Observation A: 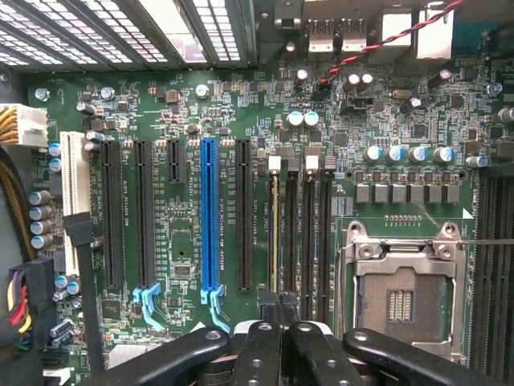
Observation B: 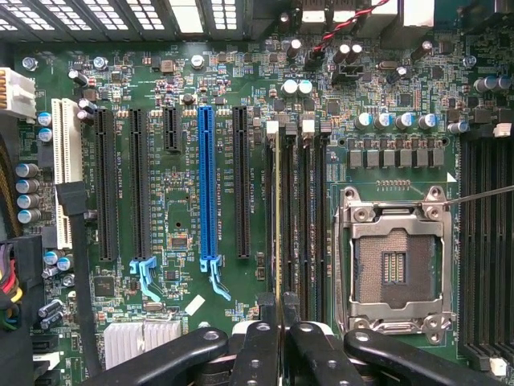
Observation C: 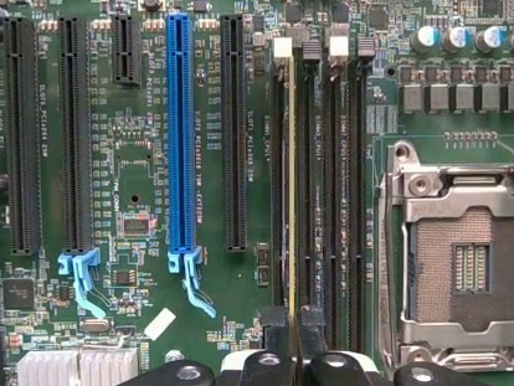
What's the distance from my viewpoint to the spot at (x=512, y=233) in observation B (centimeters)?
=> ~20.3 centimeters
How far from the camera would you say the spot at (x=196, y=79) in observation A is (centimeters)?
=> ~19.2 centimeters
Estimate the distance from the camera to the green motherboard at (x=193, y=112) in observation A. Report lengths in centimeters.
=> ~19.4 centimeters
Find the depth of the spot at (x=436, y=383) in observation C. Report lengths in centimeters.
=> ~10.1 centimeters
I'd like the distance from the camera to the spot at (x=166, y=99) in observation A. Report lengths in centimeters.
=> ~19.2 centimeters
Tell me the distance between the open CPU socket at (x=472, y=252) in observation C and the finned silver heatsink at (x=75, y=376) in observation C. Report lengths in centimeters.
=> ~16.6 centimeters
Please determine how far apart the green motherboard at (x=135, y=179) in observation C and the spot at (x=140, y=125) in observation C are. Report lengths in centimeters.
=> ~2.1 centimeters
